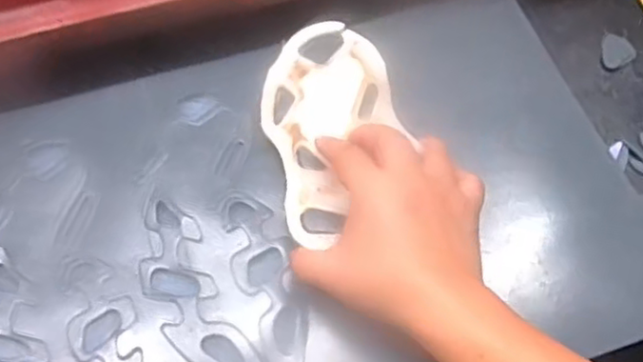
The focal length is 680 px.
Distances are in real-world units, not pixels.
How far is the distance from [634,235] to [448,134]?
0.468 feet

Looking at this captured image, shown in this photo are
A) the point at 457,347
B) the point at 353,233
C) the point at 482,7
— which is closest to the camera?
the point at 457,347

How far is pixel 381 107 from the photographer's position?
1.592ft

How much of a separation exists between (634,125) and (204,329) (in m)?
0.371

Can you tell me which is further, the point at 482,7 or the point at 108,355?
the point at 482,7

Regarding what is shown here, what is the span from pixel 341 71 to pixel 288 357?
0.209 metres

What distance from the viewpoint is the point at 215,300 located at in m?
0.444

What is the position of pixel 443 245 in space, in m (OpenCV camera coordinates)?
(0.067, 0.035, 0.375)

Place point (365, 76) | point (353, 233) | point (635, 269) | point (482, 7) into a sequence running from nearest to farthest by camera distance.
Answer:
point (353, 233)
point (635, 269)
point (365, 76)
point (482, 7)

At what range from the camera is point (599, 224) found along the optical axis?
459 millimetres

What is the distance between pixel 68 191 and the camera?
1.597 feet

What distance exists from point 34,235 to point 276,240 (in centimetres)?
16.9

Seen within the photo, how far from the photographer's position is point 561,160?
48.4cm

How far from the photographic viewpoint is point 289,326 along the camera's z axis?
43.3 centimetres

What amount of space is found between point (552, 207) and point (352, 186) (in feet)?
0.506

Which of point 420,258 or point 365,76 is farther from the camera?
point 365,76

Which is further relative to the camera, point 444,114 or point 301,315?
point 444,114

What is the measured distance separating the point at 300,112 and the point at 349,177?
0.093 m

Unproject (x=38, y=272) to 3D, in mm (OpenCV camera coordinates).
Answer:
(-191, 62, 460)

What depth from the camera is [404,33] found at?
54.3cm

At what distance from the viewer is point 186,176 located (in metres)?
0.481

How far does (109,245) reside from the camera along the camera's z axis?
0.465 m

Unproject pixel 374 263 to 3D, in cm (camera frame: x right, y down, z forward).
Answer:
(3.0, 4.6, 38.3)
